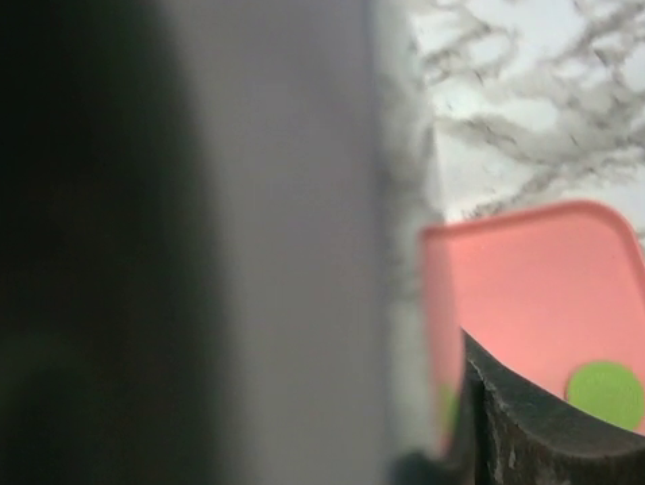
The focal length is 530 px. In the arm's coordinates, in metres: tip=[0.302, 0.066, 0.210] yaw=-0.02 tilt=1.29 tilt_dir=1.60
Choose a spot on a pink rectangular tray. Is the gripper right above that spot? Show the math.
Pink rectangular tray: pixel (552, 284)
Going straight down, the gripper lands at: (419, 426)
Error right in the picture ≈ 0.091 m
Error up in the picture ≈ 0.088 m
Picture right, in the arm's axes = (cos(yaw), sin(yaw)) = (cos(-0.02), sin(-0.02)) = (1.000, -0.020)
Picture up, in the arm's axes = (-sin(yaw), cos(yaw)) = (0.020, 1.000)
Move = error right · picture right + error up · picture up = 0.091 · (1.000, -0.020) + 0.088 · (0.020, 1.000) = (0.093, 0.086) m
New position = tip + move = (0.302, 0.066) + (0.093, 0.086) = (0.395, 0.152) m
Distance to move = √(0.093² + 0.086²) = 0.127 m
Lined up (within 0.02 m)? 0.127 ≥ 0.02, so no
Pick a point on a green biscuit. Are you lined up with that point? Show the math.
Green biscuit: pixel (603, 389)
Going straight down, the gripper lands at: (419, 426)
Error right in the picture ≈ 0.111 m
Error up in the picture ≈ 0.018 m
Picture right, in the arm's axes = (cos(yaw), sin(yaw)) = (cos(-0.02), sin(-0.02)) = (1.000, -0.020)
Picture up, in the arm's axes = (-sin(yaw), cos(yaw)) = (0.020, 1.000)
Move = error right · picture right + error up · picture up = 0.111 · (1.000, -0.020) + 0.018 · (0.020, 1.000) = (0.111, 0.016) m
New position = tip + move = (0.302, 0.066) + (0.111, 0.016) = (0.413, 0.082) m
Distance to move = √(0.111² + 0.016²) = 0.112 m
Lined up (within 0.02 m)? 0.112 ≥ 0.02, so no
